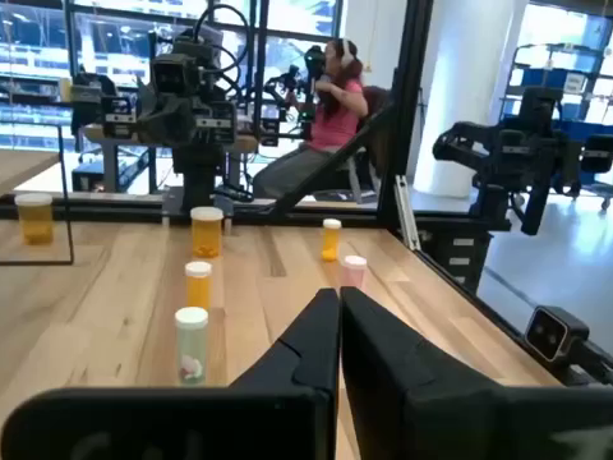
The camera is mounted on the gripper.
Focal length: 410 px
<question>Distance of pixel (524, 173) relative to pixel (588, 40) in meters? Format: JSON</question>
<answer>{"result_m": 4.96}</answer>
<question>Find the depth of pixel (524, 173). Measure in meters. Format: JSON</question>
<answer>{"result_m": 0.76}</answer>
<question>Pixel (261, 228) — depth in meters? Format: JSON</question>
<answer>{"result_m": 0.76}</answer>
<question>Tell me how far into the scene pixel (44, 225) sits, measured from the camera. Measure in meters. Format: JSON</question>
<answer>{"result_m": 0.59}</answer>
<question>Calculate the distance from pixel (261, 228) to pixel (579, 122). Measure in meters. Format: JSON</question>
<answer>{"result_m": 5.14}</answer>
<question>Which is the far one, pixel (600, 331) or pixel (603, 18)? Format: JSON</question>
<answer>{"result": "pixel (603, 18)"}</answer>
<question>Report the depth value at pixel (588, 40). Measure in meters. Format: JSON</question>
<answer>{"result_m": 4.48}</answer>
